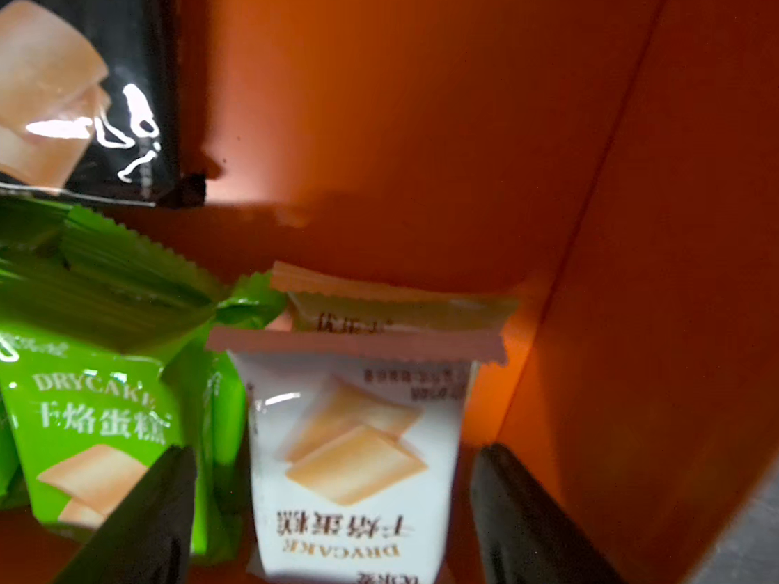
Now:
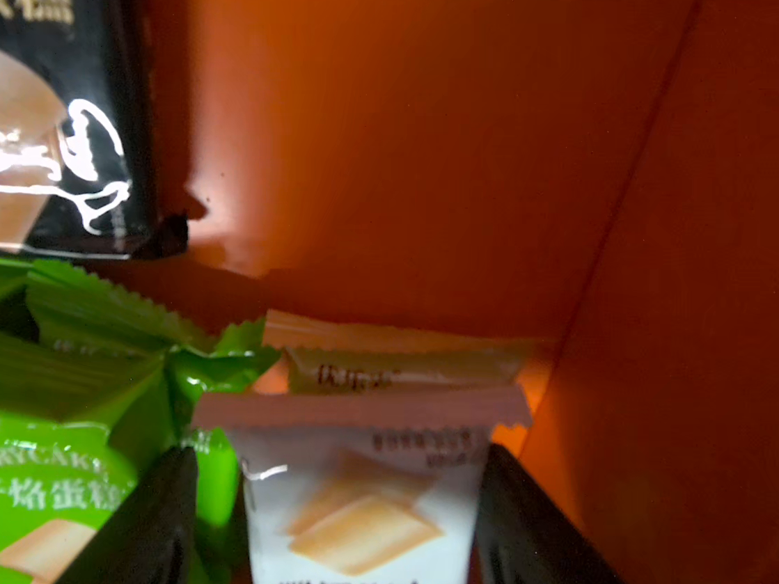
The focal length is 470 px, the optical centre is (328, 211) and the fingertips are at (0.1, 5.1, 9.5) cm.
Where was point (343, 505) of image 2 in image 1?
[336, 435]
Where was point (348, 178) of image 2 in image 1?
[350, 144]
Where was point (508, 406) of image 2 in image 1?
[486, 346]
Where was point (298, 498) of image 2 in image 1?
[296, 424]
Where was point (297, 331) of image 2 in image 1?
[300, 279]
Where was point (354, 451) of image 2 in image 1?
[347, 381]
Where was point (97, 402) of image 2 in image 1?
[153, 342]
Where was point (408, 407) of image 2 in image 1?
[395, 343]
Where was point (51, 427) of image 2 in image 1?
[112, 357]
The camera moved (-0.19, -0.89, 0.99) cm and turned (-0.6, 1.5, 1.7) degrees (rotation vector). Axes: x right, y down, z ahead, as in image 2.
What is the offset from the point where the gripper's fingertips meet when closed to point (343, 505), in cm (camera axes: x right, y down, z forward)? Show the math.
Same point in image 1: (336, 435)
Lens distortion: small
Corrected for the turn = (336, 435) rotated by (0.6, -1.5, -1.7) degrees = (330, 429)
Shift in y = 429 − 505 = -76 px
Pixels from centre = 429 − 211 = 218 px
Depth = (focal length × move down − pixels from centre × move ahead) ÷ shift = (470 × (-0.89) − 218 × 0.99) ÷ (-76) = (-418.3 − 215.82) ÷ (-76) = -634.12 ÷ (-76) = 8.3 cm
Right of the camera ≈ 0.3 cm
Down from the camera ≈ 4.9 cm
From the fingertips = (right, down, depth) − fingertips = (0.3, 4.9, 8.3) − (0.1, 5.1, 9.5) = (0.2, -0.2, -1.2) cm
Between the fingers? yes
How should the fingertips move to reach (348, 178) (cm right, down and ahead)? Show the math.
Same point in image 1: (350, 144)
Lens distortion: small
Corrected for the turn = (350, 144) rotated by (0.6, -1.5, -1.7) degrees = (336, 139)
Shift in y = 139 − 178 = -39 px
Pixels from centre = 139 − 211 = -72 px
Depth = (focal length × move down − pixels from centre × move ahead) ÷ shift = (470 × (-0.89) − (-72) × 0.99) ÷ (-39) = (-418.3 − (-71.28)) ÷ (-39) = -347.02 ÷ (-39) = 8.9 cm
Right of the camera = (x − centre x) × depth ÷ focal length = (348 − 328) × 8.9 ÷ 470 = 0.4 cm
Down from the camera = (y − centre y) × depth ÷ focal length = (178 − 211) × 8.9 ÷ 470 = -0.6 cm
From the fingertips = (right, down, depth) − fingertips = (0.4, -0.6, 8.9) − (0.1, 5.1, 9.5) = (0.3, -5.7, -0.6) cm
Between the fingers? no
